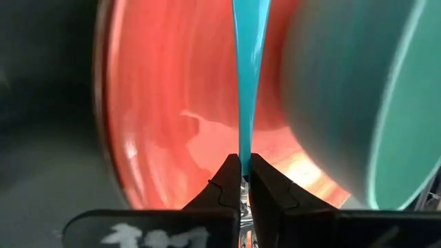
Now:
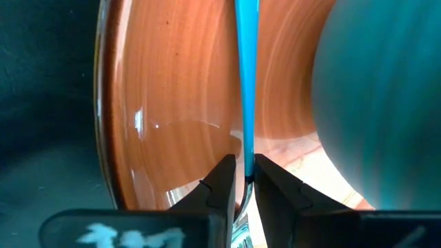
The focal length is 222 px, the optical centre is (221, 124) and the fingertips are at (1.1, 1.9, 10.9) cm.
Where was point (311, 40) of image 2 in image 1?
[276, 38]
